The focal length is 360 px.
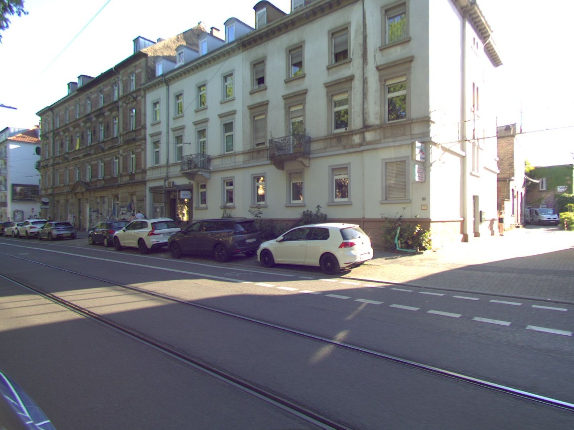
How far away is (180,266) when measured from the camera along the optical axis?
1245 cm

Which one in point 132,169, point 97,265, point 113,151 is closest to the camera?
point 97,265

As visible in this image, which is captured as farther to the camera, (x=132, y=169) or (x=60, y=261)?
(x=132, y=169)

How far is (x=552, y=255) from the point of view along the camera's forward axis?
12.8 metres

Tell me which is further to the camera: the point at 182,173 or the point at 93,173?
the point at 93,173

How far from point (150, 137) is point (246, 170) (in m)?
12.1

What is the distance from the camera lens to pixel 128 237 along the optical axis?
59.1 ft

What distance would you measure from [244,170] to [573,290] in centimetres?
1800

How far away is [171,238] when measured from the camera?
15.5 metres

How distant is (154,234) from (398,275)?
1169 cm

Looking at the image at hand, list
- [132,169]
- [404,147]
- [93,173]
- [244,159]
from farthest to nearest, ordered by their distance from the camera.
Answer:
[93,173] → [132,169] → [244,159] → [404,147]

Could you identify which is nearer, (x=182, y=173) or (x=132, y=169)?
(x=182, y=173)

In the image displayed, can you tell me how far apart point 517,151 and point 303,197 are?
87.2 ft

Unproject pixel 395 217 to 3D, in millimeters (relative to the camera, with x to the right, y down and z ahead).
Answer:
(4843, 102, 15777)

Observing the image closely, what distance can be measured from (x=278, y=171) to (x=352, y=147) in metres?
4.98

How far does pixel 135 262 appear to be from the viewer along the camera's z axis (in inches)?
539

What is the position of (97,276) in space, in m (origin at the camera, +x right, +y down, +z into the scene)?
(-5.07, 1.59, 9.74)

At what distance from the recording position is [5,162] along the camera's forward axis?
61.6m

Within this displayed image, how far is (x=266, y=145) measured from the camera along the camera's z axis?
69.6 ft

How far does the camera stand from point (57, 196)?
147 feet

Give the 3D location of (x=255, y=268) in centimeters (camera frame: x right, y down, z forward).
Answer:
(-109, 181, 1245)

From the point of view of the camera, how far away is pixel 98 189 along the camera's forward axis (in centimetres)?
3642

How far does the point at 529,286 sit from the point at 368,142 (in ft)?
33.1
